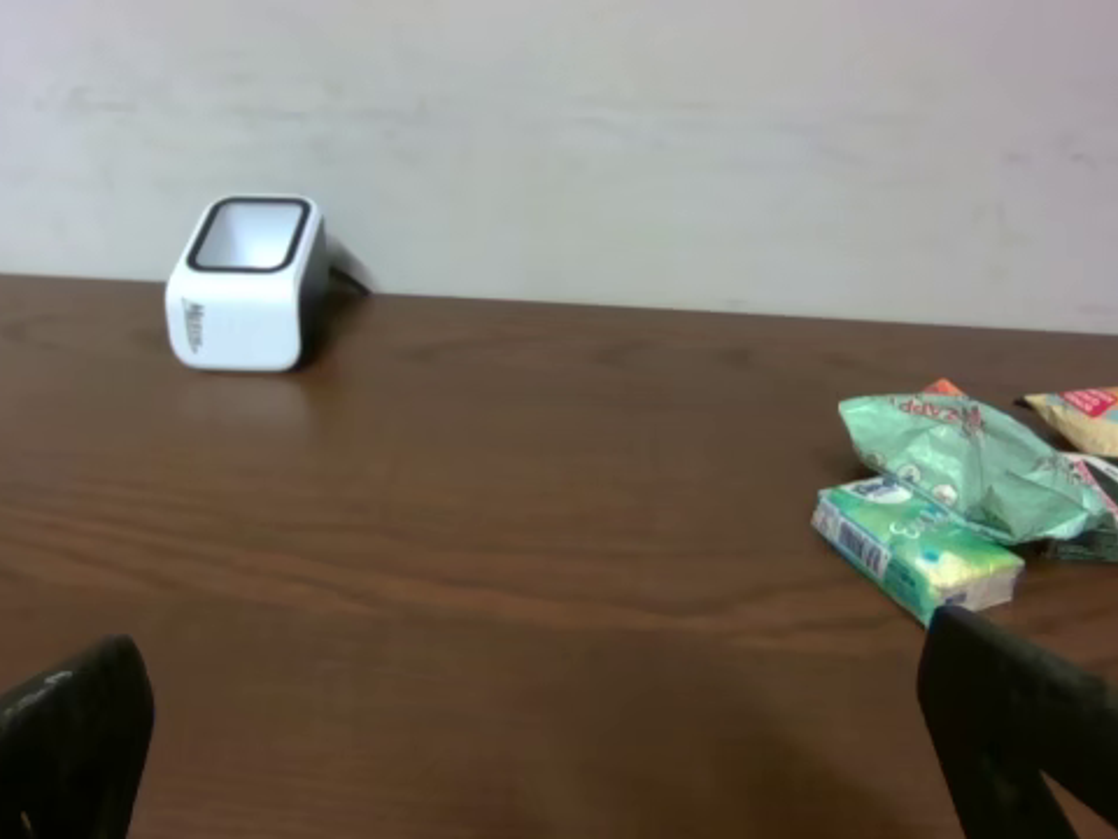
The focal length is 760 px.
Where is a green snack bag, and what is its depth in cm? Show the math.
Location: (930, 439)
Edges: (946, 506), (1003, 413)
Span in the image = √((1003 − 946)² + (506 − 413)²) = 109 px
True span ≈ 5.1 cm
Depth = focal length × true span ÷ span in the image = 760 × 5.1 ÷ 109 = 35.6 cm
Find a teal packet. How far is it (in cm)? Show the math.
Location: (900, 537)
Edges: (886, 590), (940, 506)
Span in the image = √((940 − 886)² + (590 − 506)²) = 100 px
True span ≈ 4.7 cm
Depth = focal length × true span ÷ span in the image = 760 × 4.7 ÷ 100 = 35.7 cm
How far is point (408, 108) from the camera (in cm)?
55.2
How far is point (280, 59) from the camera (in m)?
0.543
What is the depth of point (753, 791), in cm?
26.0
